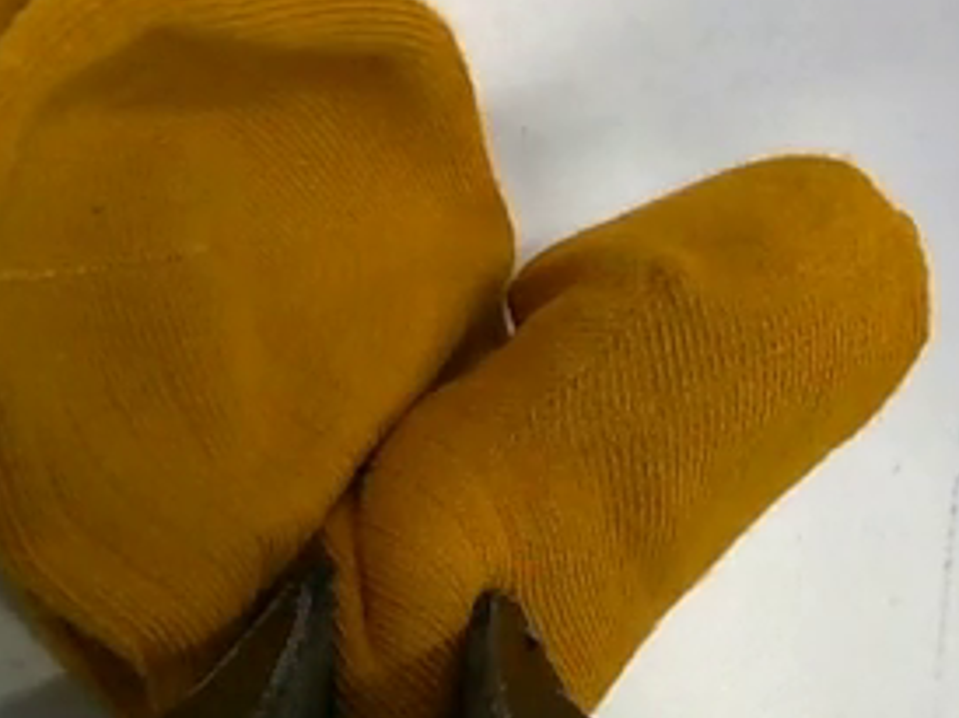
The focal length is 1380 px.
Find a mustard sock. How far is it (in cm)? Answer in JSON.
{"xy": [719, 334], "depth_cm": 14.7}
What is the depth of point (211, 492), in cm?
13.5
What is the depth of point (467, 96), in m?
0.16
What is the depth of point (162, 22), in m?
0.12
